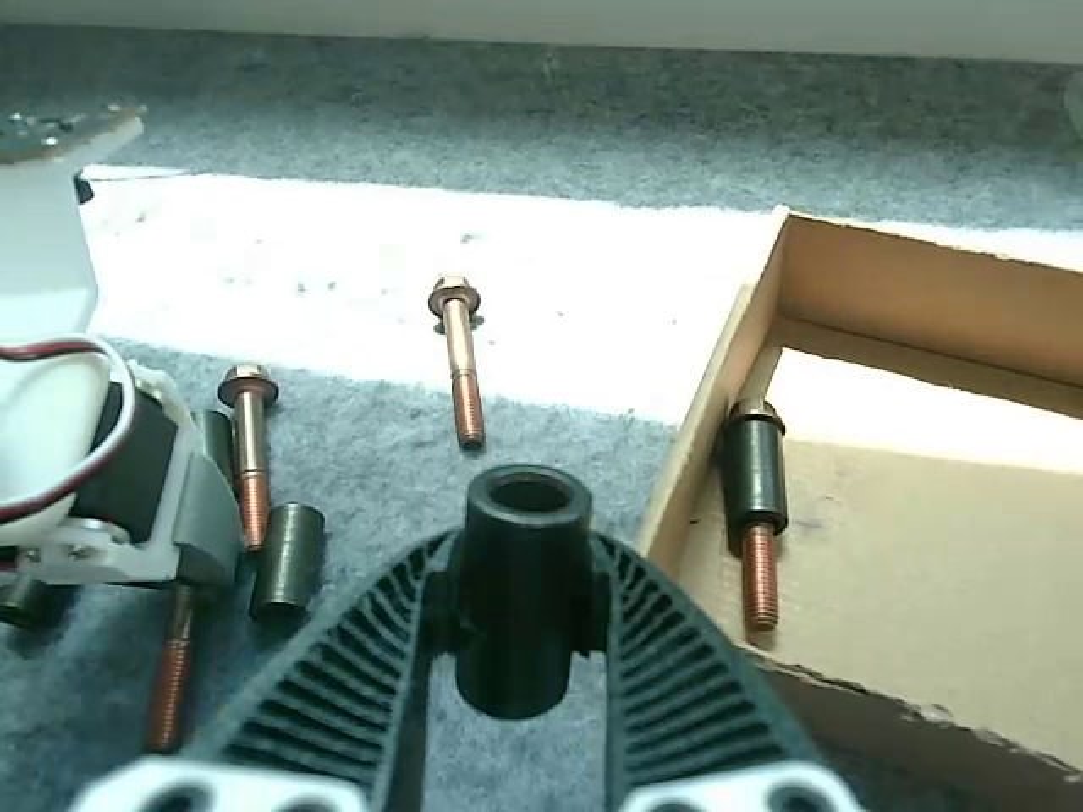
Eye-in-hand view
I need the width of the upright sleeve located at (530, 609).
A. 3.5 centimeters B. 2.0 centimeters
B.
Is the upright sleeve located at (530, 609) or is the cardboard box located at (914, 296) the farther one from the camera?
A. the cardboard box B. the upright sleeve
A.
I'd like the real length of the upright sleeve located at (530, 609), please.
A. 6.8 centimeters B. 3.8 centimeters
B.
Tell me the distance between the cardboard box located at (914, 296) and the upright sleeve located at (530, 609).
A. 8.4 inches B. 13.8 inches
A.
